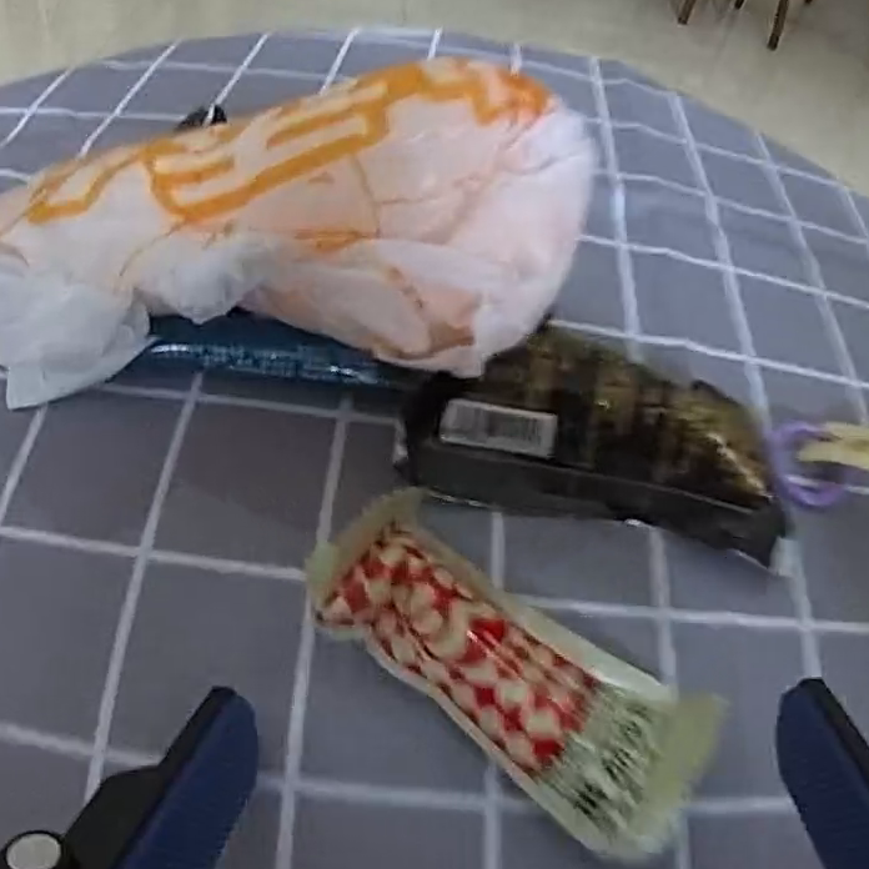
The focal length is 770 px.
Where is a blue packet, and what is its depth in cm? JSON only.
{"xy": [259, 366], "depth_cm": 14.3}
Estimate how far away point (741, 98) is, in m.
1.979
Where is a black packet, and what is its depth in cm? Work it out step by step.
Location: (596, 445)
Edges: (409, 394), (777, 469)
Size in the image = √((777 - 409)² + (469 - 394)²) = 376 px
Actual size ≈ 7.7 cm
Distance from the camera = focal length × actual size / size in the image = 770 × 7.7 / 376 = 15.8 cm
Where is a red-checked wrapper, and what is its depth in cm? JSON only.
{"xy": [508, 669], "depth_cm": 12.4}
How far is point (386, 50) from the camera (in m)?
0.249
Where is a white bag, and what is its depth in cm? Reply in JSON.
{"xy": [284, 220], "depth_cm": 11.5}
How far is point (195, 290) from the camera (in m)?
0.118
